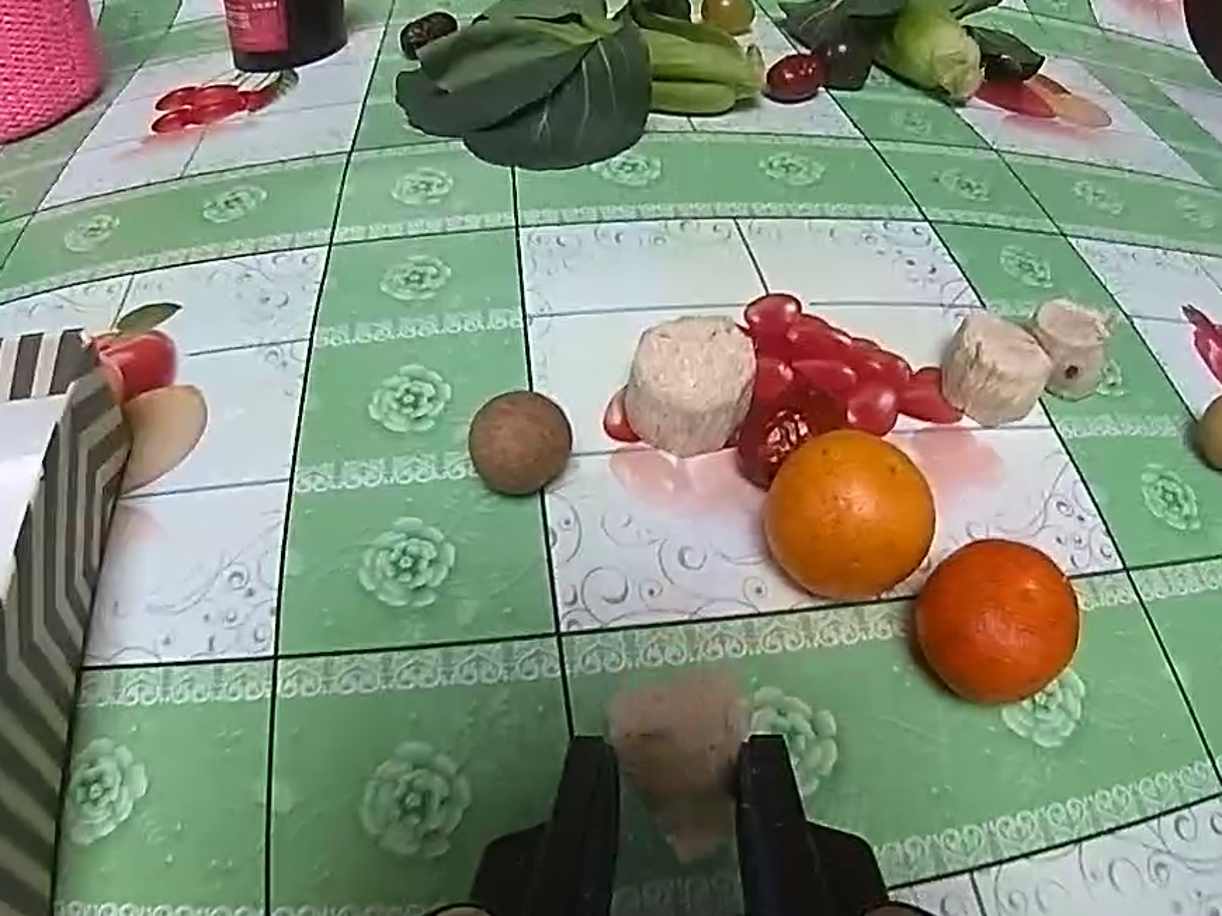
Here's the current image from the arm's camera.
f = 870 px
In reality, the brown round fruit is 2.2 cm wide.
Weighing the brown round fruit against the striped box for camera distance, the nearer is the striped box.
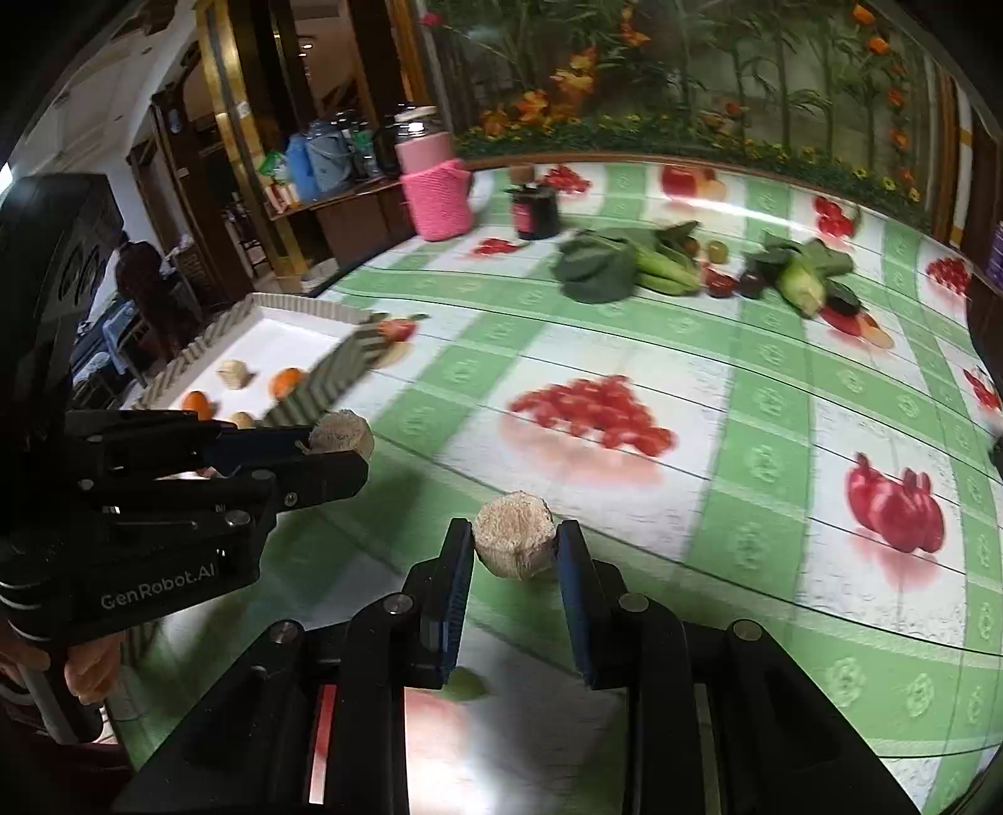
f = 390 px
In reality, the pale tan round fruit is 2.5 cm wide.
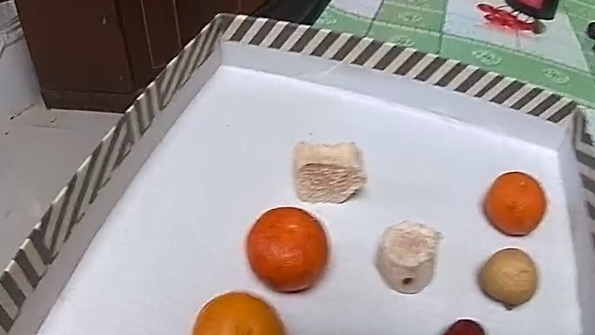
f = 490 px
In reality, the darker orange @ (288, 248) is 3.2 cm wide.
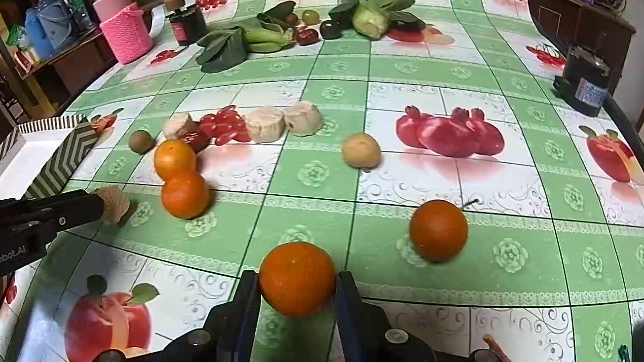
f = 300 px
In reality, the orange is 3.0 cm wide.
